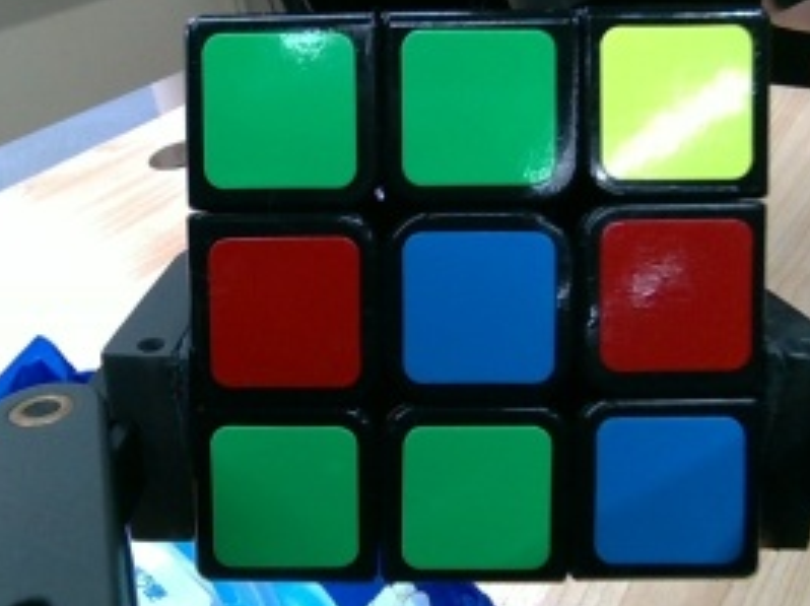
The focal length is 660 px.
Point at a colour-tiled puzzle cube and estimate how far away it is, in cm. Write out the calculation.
Position in the image: (479, 178)
Edges: (193, 293), (762, 293)
Span in the image = 762 - 193 = 569 px
Real span ≈ 6.0 cm
Distance from the camera = focal length · real span / span in the image = 660 · 6.0 / 569 = 7.0 cm
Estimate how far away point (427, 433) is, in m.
0.07
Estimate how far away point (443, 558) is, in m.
0.07
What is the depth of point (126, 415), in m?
0.07
